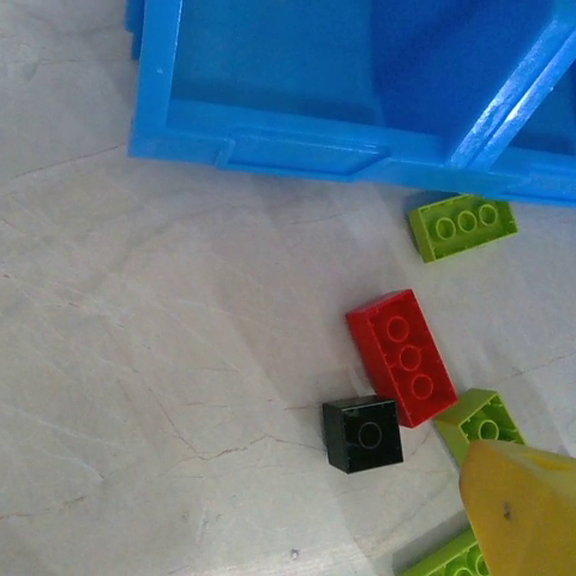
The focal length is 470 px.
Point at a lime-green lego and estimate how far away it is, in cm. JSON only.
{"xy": [449, 227], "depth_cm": 26.8}
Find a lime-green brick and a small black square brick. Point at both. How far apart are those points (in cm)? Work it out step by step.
Lime-green brick: at (460, 557), depth ≈ 24.7 cm
Small black square brick: at (361, 426), depth ≈ 22.9 cm
Difference in the image plane ≈ 9.5 cm
Depth difference = 24.7 - 22.9 = 1.8 cm
Total distance = √(difference in the image plane² + depth difference²) = √(9.5² + 1.8²) = 9.7 cm
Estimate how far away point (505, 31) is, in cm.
18.6
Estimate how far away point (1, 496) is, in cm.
20.4
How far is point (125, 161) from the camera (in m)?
0.232
